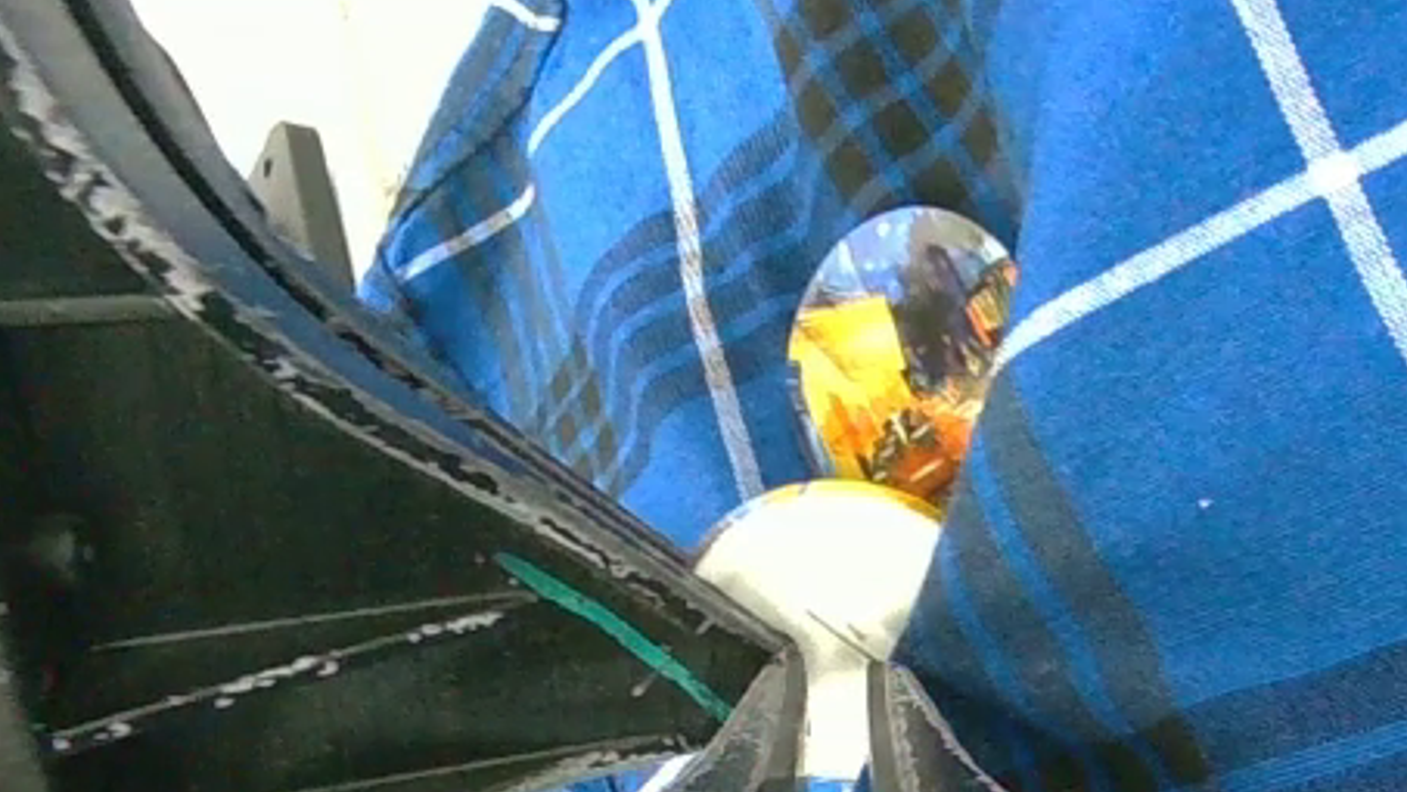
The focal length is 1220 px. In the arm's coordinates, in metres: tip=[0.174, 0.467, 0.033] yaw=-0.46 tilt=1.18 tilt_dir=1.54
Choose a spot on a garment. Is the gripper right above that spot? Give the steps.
Garment: pixel (1358, 399)
Where the gripper would land: (849, 694)
Error right in the image ≈ 0.062 m
Error up in the image ≈ 0.028 m
Image right, in the arm's axes = (cos(yaw), sin(yaw)) = (cos(-0.46), sin(-0.46)) = (0.896, -0.444)
Image up, in the arm's axes = (-sin(yaw), cos(yaw)) = (0.444, 0.896)
Move = error right · image right + error up · image up = 0.062 · (0.896, -0.444) + 0.028 · (0.444, 0.896) = (0.068, -0.002) m
Target = tip + move = (0.174, 0.467) + (0.068, -0.002) = (0.242, 0.465) m
Length of the move = √(0.068² + (-0.002)²) = 0.068 m
Lined up (within 0.02 m)? 0.068 ≥ 0.02, so no
